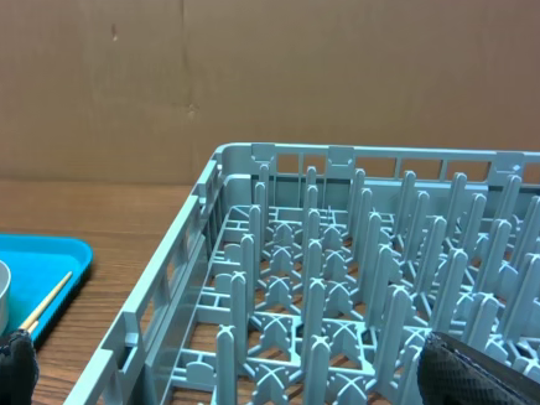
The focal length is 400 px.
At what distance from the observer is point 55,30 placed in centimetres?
53.6

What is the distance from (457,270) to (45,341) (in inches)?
13.23

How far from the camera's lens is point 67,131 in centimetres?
60.1

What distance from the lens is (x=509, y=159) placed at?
1.524 feet

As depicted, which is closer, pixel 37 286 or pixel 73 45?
pixel 37 286

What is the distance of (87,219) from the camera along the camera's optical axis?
52.4 cm

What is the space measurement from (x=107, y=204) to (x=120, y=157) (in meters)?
0.090

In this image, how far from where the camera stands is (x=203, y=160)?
616 mm

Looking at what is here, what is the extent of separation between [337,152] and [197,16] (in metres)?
0.261

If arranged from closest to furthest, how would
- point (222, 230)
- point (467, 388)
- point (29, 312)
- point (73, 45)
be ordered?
point (467, 388) < point (29, 312) < point (222, 230) < point (73, 45)

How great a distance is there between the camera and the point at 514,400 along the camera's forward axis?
70 mm

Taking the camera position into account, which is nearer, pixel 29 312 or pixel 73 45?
pixel 29 312

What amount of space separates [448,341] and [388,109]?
52.7 centimetres

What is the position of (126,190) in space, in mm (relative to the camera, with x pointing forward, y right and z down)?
(614, -227, -20)

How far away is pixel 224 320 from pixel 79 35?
1.475ft

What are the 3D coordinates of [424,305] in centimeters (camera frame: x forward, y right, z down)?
(36.6, 13.3, 9.0)

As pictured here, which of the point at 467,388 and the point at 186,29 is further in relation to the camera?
the point at 186,29

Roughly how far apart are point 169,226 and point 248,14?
0.974ft

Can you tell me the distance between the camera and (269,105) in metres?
0.578

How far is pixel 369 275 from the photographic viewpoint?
379mm

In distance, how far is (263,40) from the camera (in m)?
0.541

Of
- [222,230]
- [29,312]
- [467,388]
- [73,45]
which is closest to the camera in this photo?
[467,388]

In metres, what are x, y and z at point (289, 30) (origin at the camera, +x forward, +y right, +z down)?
(0.535, 0.023, -0.227)
